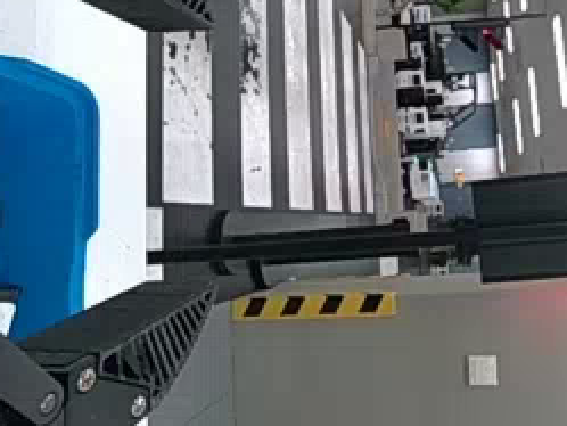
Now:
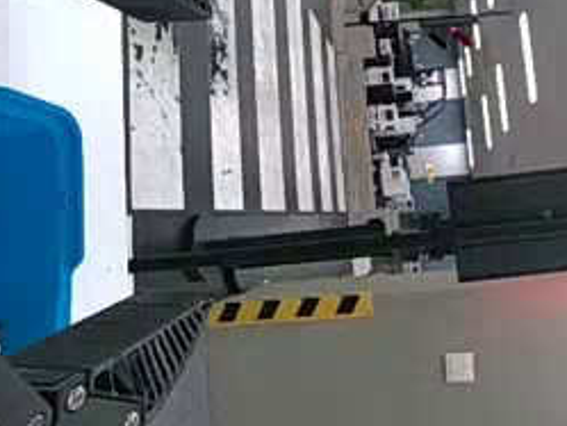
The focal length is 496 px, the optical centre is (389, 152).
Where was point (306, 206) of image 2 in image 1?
[334, 205]
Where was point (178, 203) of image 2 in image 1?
[208, 198]
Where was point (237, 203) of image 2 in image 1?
[266, 200]
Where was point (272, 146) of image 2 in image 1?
[301, 146]
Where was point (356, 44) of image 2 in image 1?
[387, 46]
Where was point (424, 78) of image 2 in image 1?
[455, 82]
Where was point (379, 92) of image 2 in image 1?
[409, 94]
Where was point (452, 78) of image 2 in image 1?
[483, 82]
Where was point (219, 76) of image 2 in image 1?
[250, 75]
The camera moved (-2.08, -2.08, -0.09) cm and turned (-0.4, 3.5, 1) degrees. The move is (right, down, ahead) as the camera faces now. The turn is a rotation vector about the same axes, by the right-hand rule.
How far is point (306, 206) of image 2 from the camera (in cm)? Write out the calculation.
Same point in image 1: (334, 205)
Lens distortion: small
Without the rotation = (334, 205) rotated by (0.4, -3.5, -1) degrees = (304, 203)
Parallax in y = 203 − 206 = -3 px, too small to triangulate
Depth by eye ≈ 459.7 cm
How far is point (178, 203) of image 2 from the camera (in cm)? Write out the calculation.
Same point in image 1: (208, 198)
Lens distortion: small
Without the rotation = (208, 198) rotated by (0.4, -3.5, -1) degrees = (174, 199)
Parallax in x = 174 − 178 = -4 px, too small to triangulate
Depth by eye ≈ 232.7 cm
